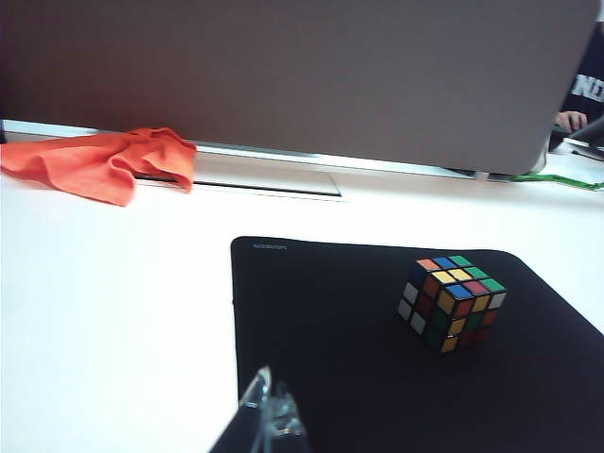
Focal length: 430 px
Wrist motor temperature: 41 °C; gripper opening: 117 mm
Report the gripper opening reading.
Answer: The gripper opening reading is 117 mm.
Tell me the distance from the viewpoint to point (499,247). [cm] Leave out the unit.
Answer: 56.3
What depth would a depth sensor at the camera report for the cube located at (452,302) in cm? Leave out the unit.
Answer: 33.7
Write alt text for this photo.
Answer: A scrambled puzzle cube sits on a black mat on a white table, with an orange cloth lying behind it to the left.
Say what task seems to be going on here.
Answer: The robot seems to be approaching a puzzle cube on a black mat, perhaps to pick it up.
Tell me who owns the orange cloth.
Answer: I can't tell who owns the orange cloth from a photo.
